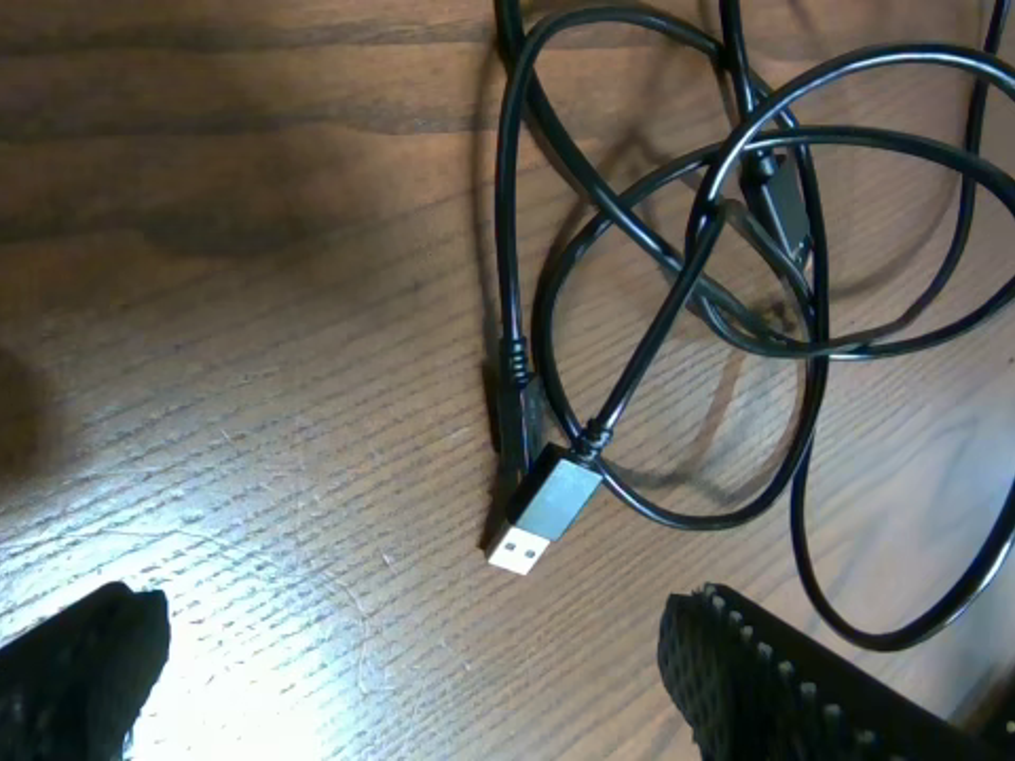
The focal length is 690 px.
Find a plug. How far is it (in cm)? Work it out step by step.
Location: (548, 499)
Edge pixels: (504, 566), (577, 457)
Span in the image = √((577 − 504)² + (566 − 457)²) = 131 px
Physical span ≈ 3.3 cm
Depth = focal length × physical span / span in the image = 690 × 3.3 / 131 = 17.4 cm
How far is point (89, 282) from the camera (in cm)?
11.6
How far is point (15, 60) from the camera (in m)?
0.106
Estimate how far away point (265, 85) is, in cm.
12.6
